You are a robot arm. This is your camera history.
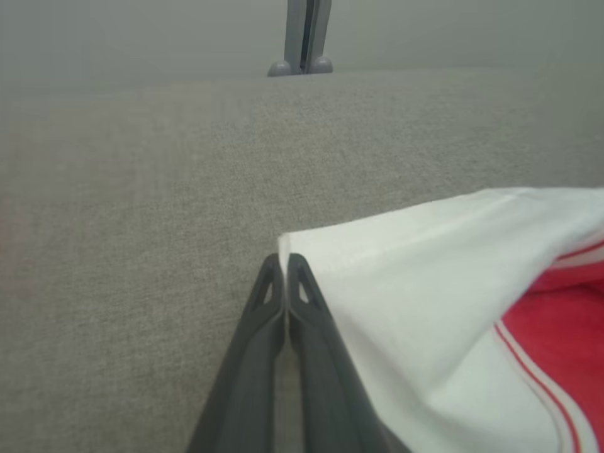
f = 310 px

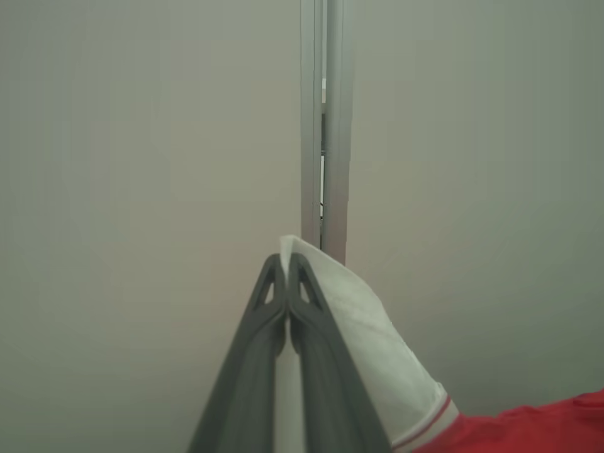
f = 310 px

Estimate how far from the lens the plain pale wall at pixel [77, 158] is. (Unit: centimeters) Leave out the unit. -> 36.1
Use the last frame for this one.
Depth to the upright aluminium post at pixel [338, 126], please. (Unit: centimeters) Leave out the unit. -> 44.9
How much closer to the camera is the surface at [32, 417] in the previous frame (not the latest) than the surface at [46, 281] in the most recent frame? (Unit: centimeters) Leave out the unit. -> 27.7
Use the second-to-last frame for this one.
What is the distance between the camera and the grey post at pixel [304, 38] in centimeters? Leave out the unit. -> 52.8
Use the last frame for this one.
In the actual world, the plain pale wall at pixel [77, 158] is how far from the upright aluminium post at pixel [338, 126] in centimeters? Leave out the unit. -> 34.0
